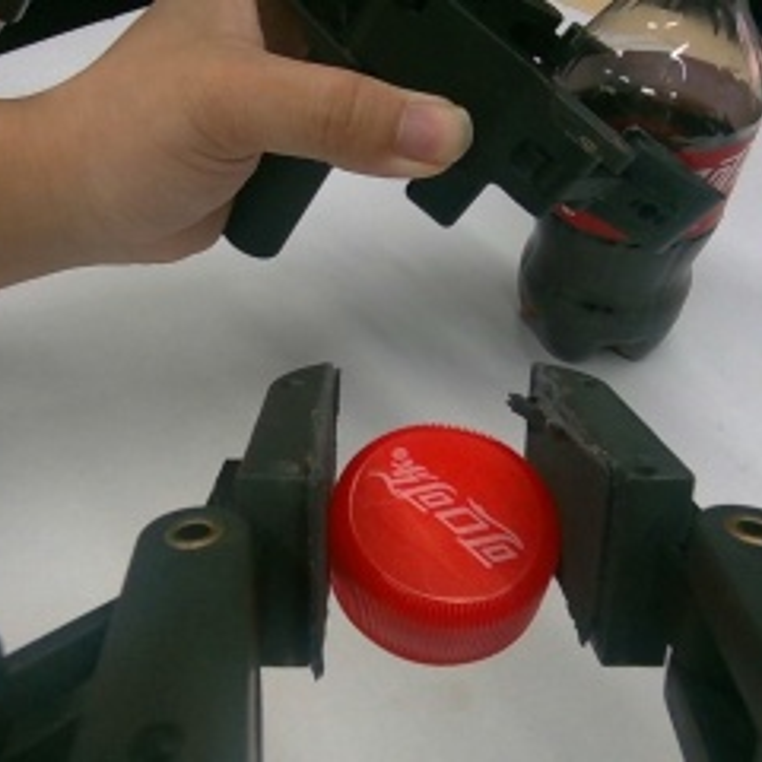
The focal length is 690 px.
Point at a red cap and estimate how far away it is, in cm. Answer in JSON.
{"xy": [442, 525], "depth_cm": 8.5}
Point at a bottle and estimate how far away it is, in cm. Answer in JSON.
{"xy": [668, 80], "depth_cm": 18.7}
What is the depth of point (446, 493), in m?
0.088
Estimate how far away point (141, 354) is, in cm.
27.9
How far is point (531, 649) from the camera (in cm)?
20.0
